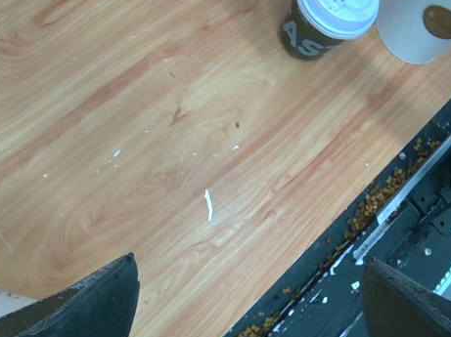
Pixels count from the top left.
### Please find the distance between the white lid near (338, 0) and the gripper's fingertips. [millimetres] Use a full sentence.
The gap between the jaw tips and the white lid near (338, 0) is about 353 mm.

